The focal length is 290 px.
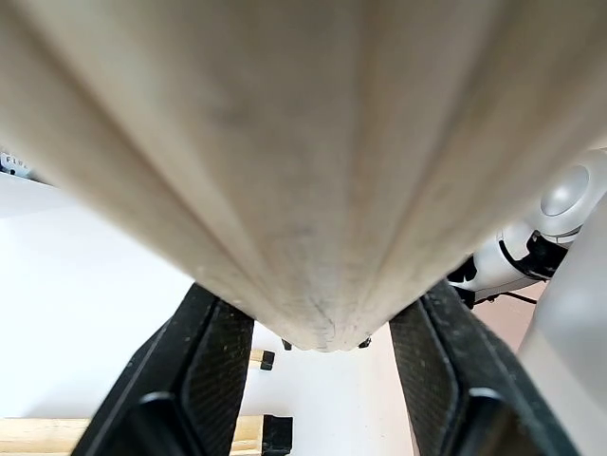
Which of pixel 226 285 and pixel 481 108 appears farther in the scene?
pixel 226 285

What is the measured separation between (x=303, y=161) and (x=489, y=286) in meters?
0.342

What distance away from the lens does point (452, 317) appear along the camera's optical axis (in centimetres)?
6.3

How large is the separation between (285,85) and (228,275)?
0.039 metres

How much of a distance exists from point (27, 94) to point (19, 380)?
349 mm

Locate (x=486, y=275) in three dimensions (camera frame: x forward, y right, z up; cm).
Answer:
(31.0, 18.8, -3.2)

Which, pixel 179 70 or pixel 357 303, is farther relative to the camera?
pixel 357 303

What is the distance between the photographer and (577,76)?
35mm

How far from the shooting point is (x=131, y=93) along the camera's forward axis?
0.035 meters

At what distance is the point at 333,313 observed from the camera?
0.072m

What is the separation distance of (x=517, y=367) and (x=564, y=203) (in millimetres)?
240

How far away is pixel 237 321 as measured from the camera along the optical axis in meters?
0.073

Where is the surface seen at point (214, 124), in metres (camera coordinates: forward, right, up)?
(0.037, -0.012, 0.016)

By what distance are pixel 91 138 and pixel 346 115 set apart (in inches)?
1.35

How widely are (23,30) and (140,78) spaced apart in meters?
0.013

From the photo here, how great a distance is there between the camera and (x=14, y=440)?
0.705 ft

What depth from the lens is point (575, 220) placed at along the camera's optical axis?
0.726 ft

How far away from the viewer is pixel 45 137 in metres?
0.038

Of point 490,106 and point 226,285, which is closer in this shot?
point 490,106

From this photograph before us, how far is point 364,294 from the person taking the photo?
6.5cm

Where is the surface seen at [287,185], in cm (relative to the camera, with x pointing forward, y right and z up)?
(4.3, -0.4, 0.9)
